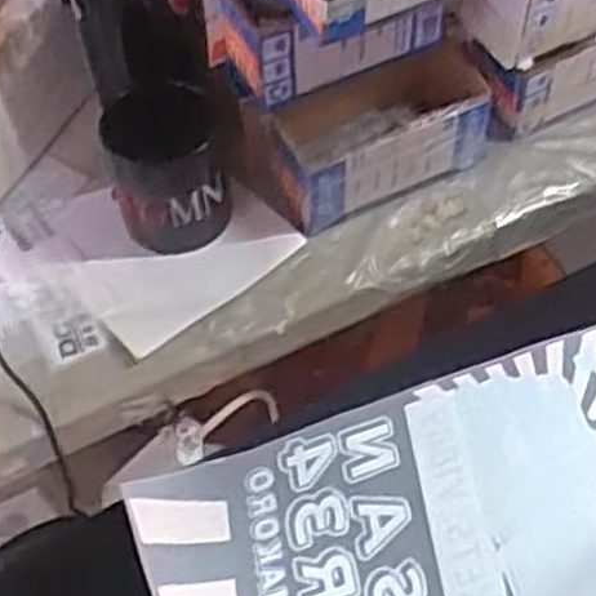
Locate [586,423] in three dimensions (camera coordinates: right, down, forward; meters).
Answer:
(0.145, 0.063, 0.480)

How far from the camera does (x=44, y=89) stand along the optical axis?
29.20 inches

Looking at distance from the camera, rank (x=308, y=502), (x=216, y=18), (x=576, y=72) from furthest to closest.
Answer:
(x=576, y=72), (x=216, y=18), (x=308, y=502)

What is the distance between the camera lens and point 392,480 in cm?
46.8

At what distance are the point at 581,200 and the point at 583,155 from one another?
0.040 meters

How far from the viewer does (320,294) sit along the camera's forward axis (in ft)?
2.243

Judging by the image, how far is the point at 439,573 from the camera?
442mm

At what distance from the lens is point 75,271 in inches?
27.82

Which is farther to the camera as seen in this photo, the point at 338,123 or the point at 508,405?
the point at 338,123

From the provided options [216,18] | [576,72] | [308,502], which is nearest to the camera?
[308,502]

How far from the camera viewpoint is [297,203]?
704 millimetres

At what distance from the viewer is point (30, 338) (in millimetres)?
676

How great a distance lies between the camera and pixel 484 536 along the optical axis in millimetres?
452

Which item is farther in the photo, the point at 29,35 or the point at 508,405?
the point at 29,35

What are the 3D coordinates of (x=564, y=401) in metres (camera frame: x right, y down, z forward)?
(0.136, 0.053, 0.486)

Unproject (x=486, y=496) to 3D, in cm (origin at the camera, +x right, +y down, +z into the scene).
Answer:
(9.1, 9.5, 46.4)

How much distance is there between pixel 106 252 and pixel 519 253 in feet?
1.028

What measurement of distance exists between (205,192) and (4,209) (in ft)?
0.575

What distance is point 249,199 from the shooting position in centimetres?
72.6

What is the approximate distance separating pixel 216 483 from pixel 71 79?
414 mm

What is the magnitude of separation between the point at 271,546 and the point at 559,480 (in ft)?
0.467

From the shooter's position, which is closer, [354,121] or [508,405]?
[508,405]

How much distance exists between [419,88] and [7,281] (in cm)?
34.9
